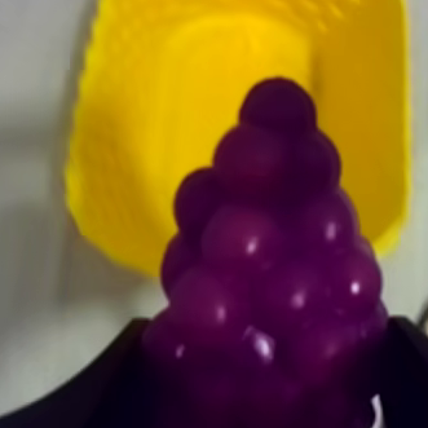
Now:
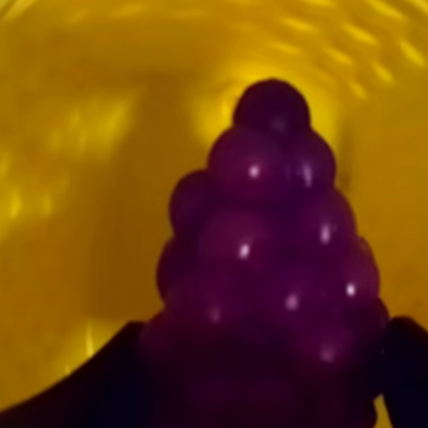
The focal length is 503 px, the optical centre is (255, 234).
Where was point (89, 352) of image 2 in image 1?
[144, 199]
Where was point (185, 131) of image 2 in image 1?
[212, 56]
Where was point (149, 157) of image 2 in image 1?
[189, 71]
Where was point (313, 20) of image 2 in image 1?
out of view
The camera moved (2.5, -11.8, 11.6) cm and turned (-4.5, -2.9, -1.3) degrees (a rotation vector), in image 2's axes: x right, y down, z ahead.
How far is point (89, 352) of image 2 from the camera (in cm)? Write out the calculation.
In image 1: (144, 199)
Lens distortion: too large to triangulate
Depth ~ 24.9 cm
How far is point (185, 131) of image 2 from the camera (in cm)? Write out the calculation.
In image 1: (212, 56)
Lens distortion: too large to triangulate
Depth ~ 25.3 cm
